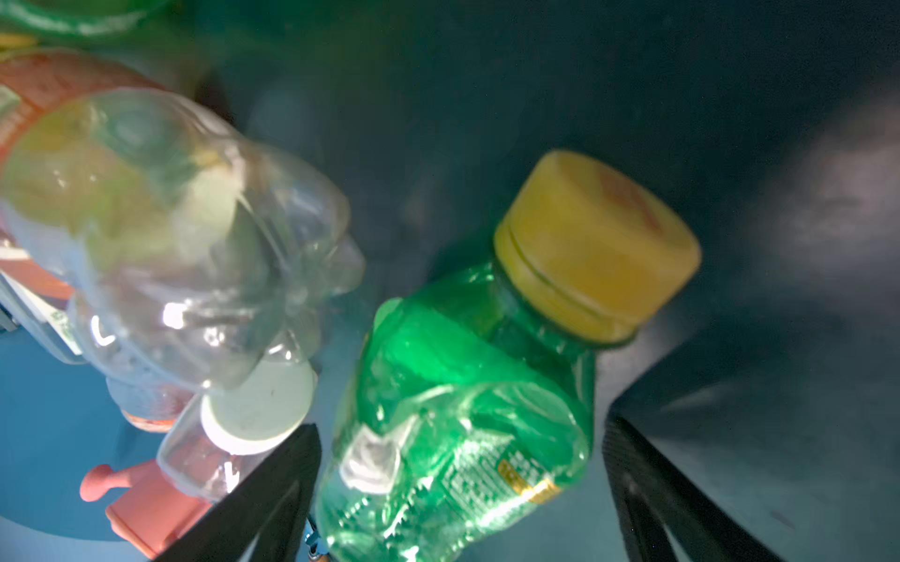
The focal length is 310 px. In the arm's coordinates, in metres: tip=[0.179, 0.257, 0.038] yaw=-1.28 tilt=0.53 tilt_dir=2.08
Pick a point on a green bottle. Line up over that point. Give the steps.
Green bottle: at (464, 438)
Where the gripper would land: (447, 437)
Error right in the image ≈ 0.008 m
Error up in the image ≈ 0.017 m
Image right, in the arm's axes = (cos(yaw), sin(yaw)) = (cos(-1.28), sin(-1.28)) = (0.287, -0.958)
Image up, in the arm's axes = (-sin(yaw), cos(yaw)) = (0.958, 0.287)
Move = error right × image right + error up × image up = 0.008 × (0.287, -0.958) + 0.017 × (0.958, 0.287) = (0.019, -0.003) m
New position = tip + move = (0.179, 0.257) + (0.019, -0.003) = (0.198, 0.254) m
Length of the move = √(0.019² + (-0.003)²) = 0.019 m
Already lined up (within 0.02 m)? 0.019 < 0.02, so yes
